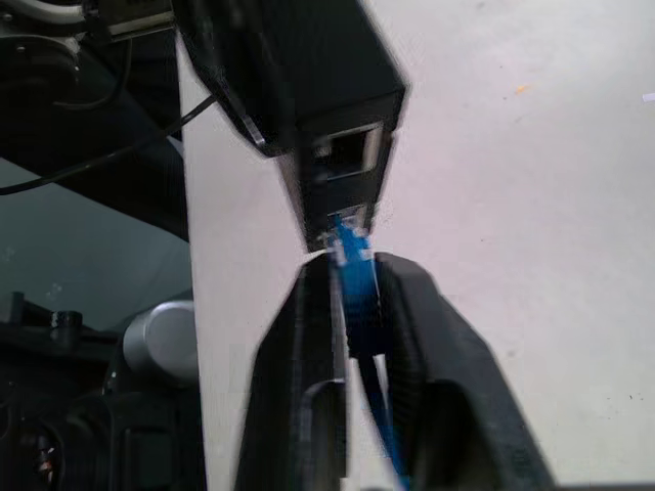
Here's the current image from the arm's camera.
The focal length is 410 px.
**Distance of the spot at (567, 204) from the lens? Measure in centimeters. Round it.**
about 20 cm

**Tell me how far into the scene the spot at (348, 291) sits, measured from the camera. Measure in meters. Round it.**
about 0.09 m

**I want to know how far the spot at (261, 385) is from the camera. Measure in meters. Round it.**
about 0.06 m

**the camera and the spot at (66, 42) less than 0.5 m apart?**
yes

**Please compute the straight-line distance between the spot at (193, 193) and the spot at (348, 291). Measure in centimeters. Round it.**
about 23 cm

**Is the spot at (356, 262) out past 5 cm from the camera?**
yes

